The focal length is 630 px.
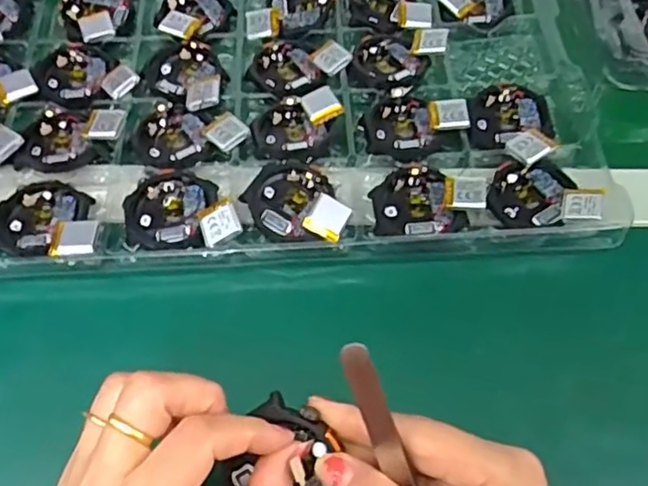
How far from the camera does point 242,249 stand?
0.34 meters

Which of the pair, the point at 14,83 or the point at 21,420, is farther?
the point at 14,83

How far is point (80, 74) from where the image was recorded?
0.42 metres

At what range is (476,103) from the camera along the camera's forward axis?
0.40 metres

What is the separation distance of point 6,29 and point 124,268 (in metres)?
0.23

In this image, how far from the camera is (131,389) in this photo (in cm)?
21.7

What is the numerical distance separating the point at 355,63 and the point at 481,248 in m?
0.16

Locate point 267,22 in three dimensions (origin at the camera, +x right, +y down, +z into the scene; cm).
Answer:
(-4.0, -15.5, 44.2)

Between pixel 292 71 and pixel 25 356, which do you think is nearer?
pixel 25 356

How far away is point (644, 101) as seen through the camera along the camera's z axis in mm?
465

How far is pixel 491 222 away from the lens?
354 mm

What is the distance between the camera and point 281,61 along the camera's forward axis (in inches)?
16.89

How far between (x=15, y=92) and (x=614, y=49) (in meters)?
0.39

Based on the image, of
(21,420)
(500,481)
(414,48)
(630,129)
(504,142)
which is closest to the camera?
(500,481)

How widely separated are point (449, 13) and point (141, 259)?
0.900ft

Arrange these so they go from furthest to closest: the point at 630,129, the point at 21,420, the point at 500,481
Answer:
the point at 630,129
the point at 21,420
the point at 500,481

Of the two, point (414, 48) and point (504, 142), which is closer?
point (504, 142)

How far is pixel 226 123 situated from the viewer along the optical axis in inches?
14.83

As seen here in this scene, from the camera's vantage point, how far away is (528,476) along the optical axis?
0.702 feet

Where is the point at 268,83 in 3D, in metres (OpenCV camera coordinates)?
(-0.037, -0.106, 0.417)

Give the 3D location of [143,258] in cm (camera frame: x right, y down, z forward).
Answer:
(-9.8, 0.8, 34.3)

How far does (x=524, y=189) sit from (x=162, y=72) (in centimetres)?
25.0

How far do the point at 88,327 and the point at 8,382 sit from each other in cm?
4.7
